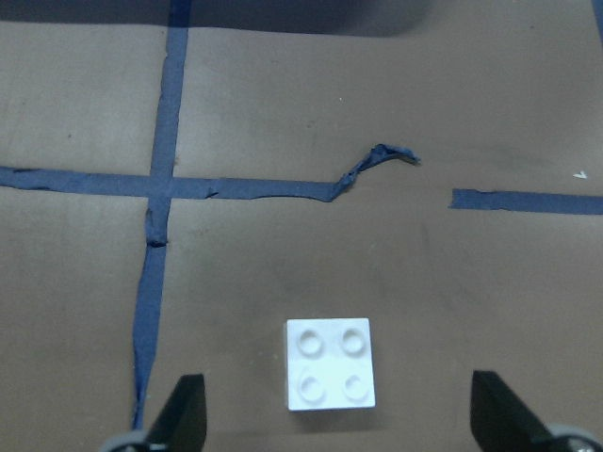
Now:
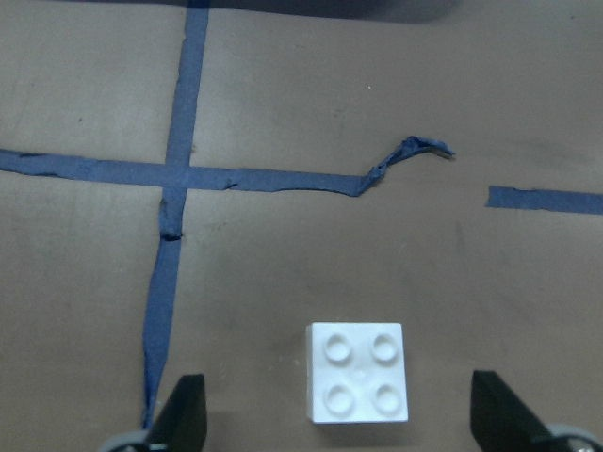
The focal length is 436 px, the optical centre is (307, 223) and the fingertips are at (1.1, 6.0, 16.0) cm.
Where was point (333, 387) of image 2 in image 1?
[306, 378]
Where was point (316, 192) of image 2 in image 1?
[291, 199]
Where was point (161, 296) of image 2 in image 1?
[149, 298]
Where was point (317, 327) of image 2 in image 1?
[292, 323]
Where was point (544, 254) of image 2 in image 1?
[503, 251]
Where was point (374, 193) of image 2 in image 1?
[346, 198]
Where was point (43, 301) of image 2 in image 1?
[39, 306]
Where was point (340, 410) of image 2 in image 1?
[313, 398]
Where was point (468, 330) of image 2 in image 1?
[433, 322]
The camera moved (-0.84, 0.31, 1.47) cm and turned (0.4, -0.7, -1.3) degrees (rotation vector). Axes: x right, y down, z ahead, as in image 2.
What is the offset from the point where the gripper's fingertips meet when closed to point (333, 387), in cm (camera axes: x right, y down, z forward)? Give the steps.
Same point in image 1: (306, 378)
Lens distortion: small
Without the rotation = (306, 378) rotated by (-0.4, 0.7, 1.3) degrees = (308, 381)
Shift in x = 308 - 333 = -25 px
Pixels from centre = 308 - 307 = 1 px
Depth = (focal length × move right - pixels from centre × move ahead) / shift = (436 × (-0.84) - 1 × 1.47) / (-25) = (-366.24 - 1.47) / (-25) = -367.71 / (-25) = 14.7 cm
Right of the camera = (x - centre x) × depth / focal length = (333 - 307) × 14.7 / 436 = 0.9 cm
Down from the camera = (y - centre y) × depth / focal length = (387 - 223) × 14.7 / 436 = 5.5 cm
Offset = (right, down, depth) - fingertips = (0.9, 5.5, 14.7) - (1.1, 6.0, 16.0) = (-0.2, -0.5, -1.3) cm
Between the fingers? yes
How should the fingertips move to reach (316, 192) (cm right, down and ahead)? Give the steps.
Same point in image 1: (291, 199)
Lens distortion: small
Without the rotation = (291, 199) rotated by (-0.4, 0.7, 1.3) degrees = (297, 202)
Shift in x = 297 - 316 = -19 px
Pixels from centre = 297 - 307 = -10 px
Depth = (focal length × move right - pixels from centre × move ahead) / shift = (436 × (-0.84) - (-10) × 1.47) / (-19) = (-366.24 - (-14.7)) / (-19) = -351.54 / (-19) = 18.5 cm
Right of the camera = (x - centre x) × depth / focal length = (316 - 307) × 18.5 / 436 = 0.4 cm
Down from the camera = (y - centre y) × depth / focal length = (192 - 223) × 18.5 / 436 = -1.3 cm
Offset = (right, down, depth) - fingertips = (0.4, -1.3, 18.5) - (1.1, 6.0, 16.0) = (-0.7, -7.3, 2.5) cm
Between the fingers? no
